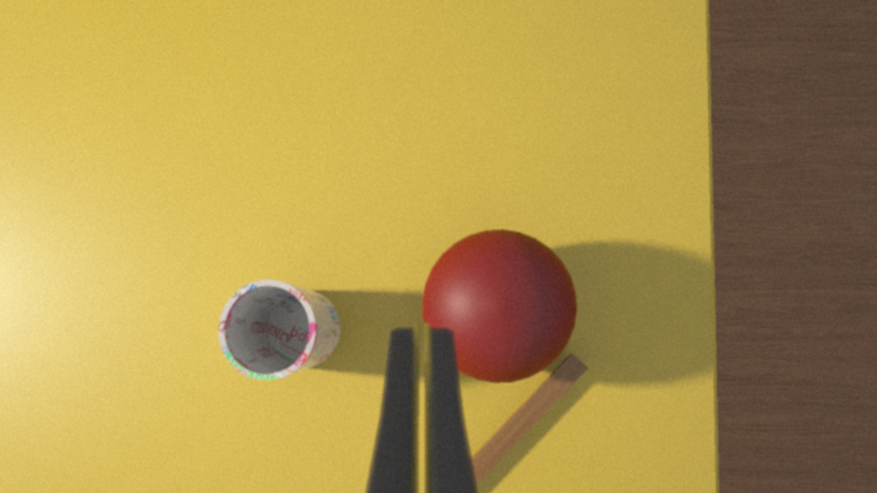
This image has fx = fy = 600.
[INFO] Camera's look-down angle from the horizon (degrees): 82
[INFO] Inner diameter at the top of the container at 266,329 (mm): 32
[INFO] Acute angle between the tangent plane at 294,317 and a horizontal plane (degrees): 0
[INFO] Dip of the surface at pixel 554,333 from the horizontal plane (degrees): 48
